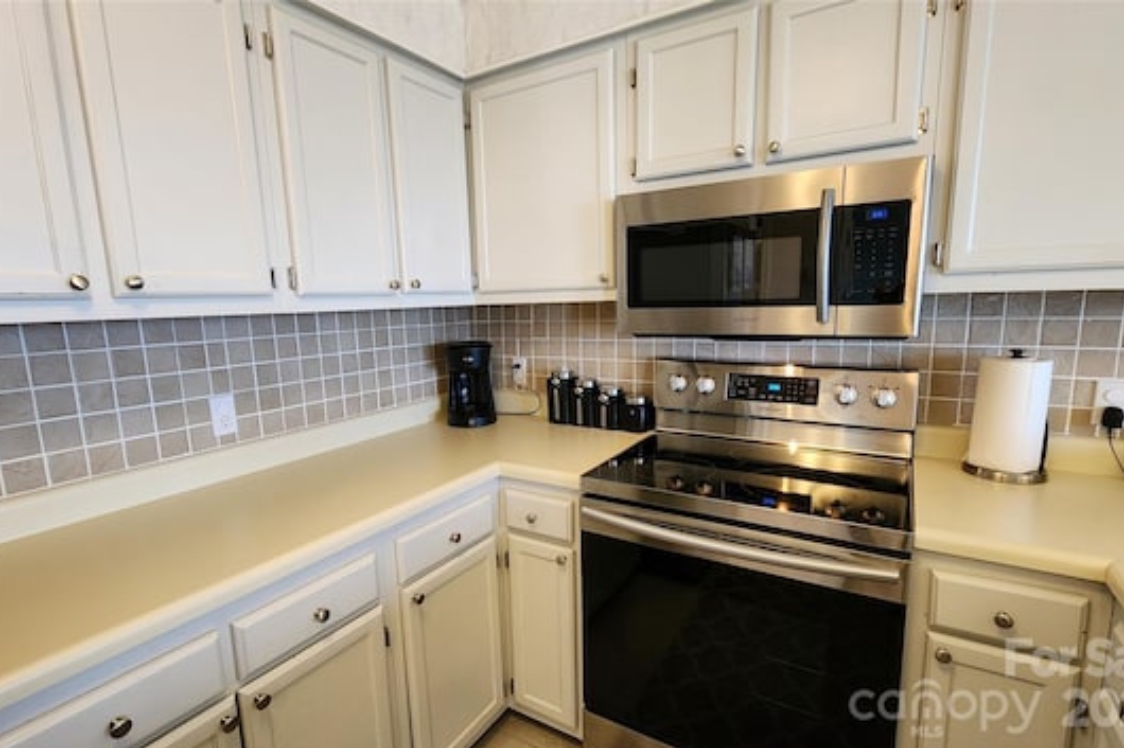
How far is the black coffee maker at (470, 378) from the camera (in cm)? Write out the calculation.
Edges: (468, 340), (472, 427)
Actual size ~ 33.4 cm
Size in the image = sqrt((472 - 468)**2 + (427 - 340)**2) = 87 px
Focal length ~ 550 px
Distance from the camera = focal length * actual size / size in the image = 550 * 33.4 / 87 = 211.1 cm
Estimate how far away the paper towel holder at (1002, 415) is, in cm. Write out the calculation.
Edges: (1013, 348), (1004, 482)
Actual size ~ 33.5 cm
Size in the image = sqrt((1013 - 1004)**2 + (482 - 348)**2) = 134 px
Distance from the camera = focal length * actual size / size in the image = 550 * 33.5 / 134 = 137.5 cm
